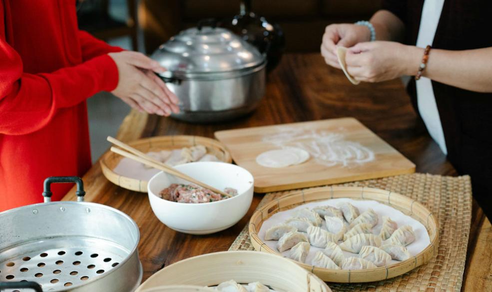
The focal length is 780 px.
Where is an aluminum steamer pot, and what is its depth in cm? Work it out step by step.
Location: (212, 74)
Edge pixels: (157, 49), (261, 98)
Size in pixels = sqrt((261 - 157)^2 + (98 - 49)^2) = 115 px
Real size: about 26.6 cm
Depth = focal length * real size / size in pixels = 780 * 26.6 / 115 = 180.4 cm
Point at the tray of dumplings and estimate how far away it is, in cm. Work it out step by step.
Location: (347, 233)
Edge pixels: (248, 227), (437, 239)
Size in pixels = sqrt((437 - 248)^2 + (239 - 227)^2) = 189 px
Real size: about 31.0 cm
Depth = focal length * real size / size in pixels = 780 * 31.0 / 189 = 127.9 cm
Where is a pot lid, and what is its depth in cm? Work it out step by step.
Location: (206, 52)
Edge pixels: (152, 54), (259, 52)
Size in pixels = sqrt((259 - 152)^2 + (54 - 52)^2) = 107 px
Real size: about 24.6 cm
Depth = focal length * real size / size in pixels = 780 * 24.6 / 107 = 179.3 cm
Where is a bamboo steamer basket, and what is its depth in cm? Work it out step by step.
Location: (238, 271)
Edge pixels: (140, 285), (329, 288)
Size in pixels = sqrt((329 - 140)^2 + (288 - 285)^2) = 189 px
Real size: about 27.3 cm
Depth = focal length * real size / size in pixels = 780 * 27.3 / 189 = 112.7 cm
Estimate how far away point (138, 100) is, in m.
1.605
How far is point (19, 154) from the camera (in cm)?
146.1
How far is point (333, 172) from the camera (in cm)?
157.2
